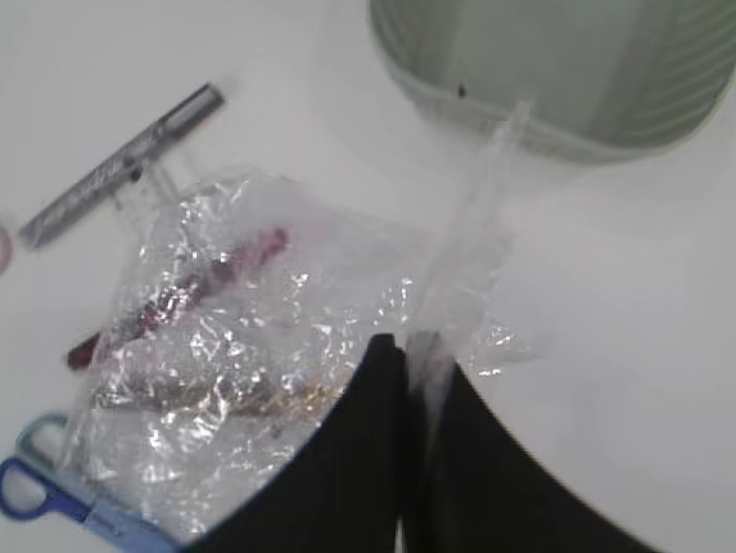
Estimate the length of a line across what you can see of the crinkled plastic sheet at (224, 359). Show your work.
True span: about 18.9 cm
Edges: (131, 507), (323, 204)
Span in pixels = sqrt((323 - 131)^2 + (507 - 204)^2) = 359 px
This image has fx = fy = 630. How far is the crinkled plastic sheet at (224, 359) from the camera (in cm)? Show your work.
Distance = focal length * true span / span in pixels = 630 * 18.9 / 359 = 33.2 cm
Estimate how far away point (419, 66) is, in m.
0.342
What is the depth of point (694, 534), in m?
0.325
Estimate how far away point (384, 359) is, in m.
0.105
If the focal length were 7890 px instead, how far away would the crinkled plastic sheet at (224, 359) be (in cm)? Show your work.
Distance = focal length * true span / span in pixels = 7890 * 18.9 / 359 = 415.4 cm
